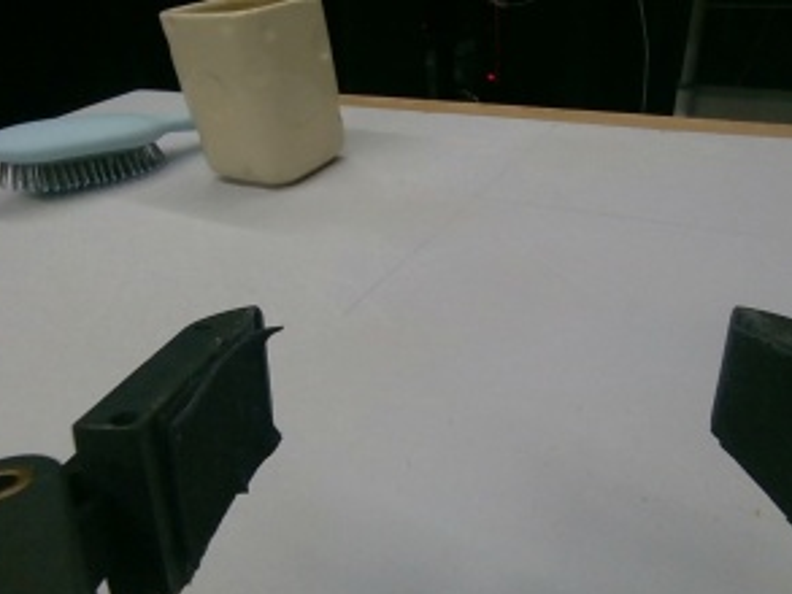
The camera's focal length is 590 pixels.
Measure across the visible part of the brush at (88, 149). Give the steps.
True size ≈ 5.6 cm
Endpoints: (83, 113), (94, 188)
Apparent size = √((94 − 83)² + (188 − 113)²) = 76 px
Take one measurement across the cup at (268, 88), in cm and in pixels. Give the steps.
True size ≈ 9.3 cm
Endpoints: (189, 102), (332, 77)
Apparent size = √((332 − 189)² + (102 − 77)²) = 145 px
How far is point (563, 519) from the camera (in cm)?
16.9
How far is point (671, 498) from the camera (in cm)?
17.1
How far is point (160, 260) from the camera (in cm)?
32.2
